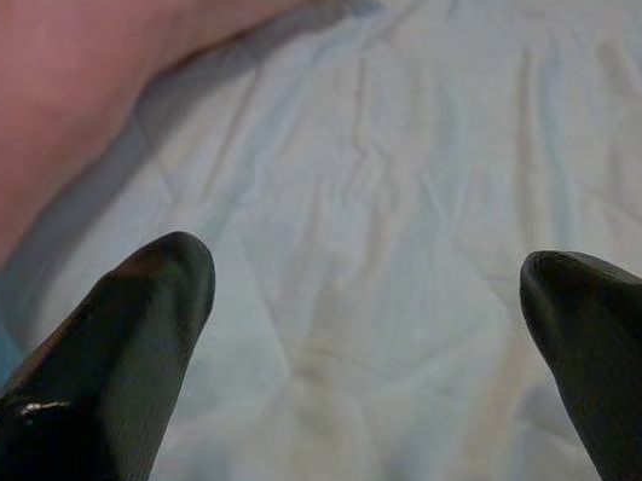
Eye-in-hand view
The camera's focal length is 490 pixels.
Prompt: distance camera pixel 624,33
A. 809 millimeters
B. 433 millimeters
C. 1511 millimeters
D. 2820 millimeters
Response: B

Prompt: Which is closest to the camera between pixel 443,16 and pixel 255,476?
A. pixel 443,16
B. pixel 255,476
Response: B

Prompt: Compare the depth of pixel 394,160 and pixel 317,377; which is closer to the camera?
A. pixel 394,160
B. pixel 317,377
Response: B

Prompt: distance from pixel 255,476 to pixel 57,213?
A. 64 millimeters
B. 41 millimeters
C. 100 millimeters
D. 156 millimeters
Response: D

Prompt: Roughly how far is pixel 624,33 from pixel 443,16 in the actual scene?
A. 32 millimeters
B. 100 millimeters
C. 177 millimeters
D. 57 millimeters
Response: C

